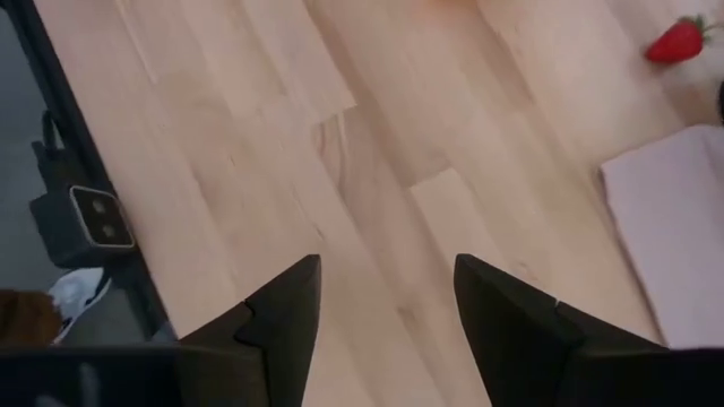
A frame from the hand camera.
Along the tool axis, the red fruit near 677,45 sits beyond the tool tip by 23.9 centimetres.
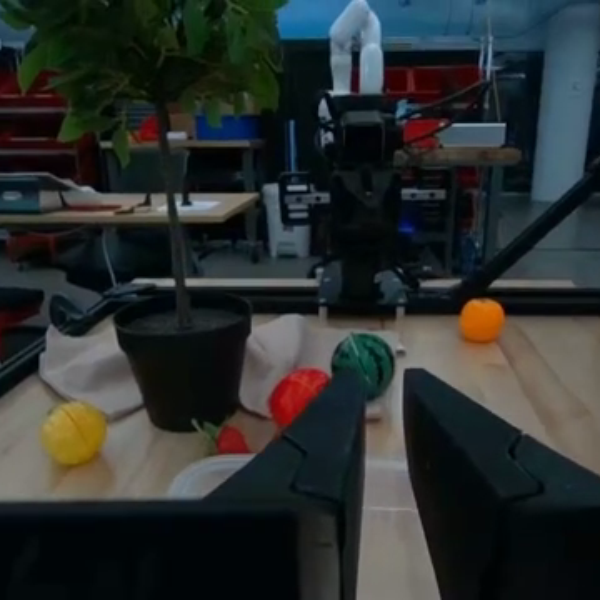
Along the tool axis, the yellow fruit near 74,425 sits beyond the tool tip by 26.1 centimetres.
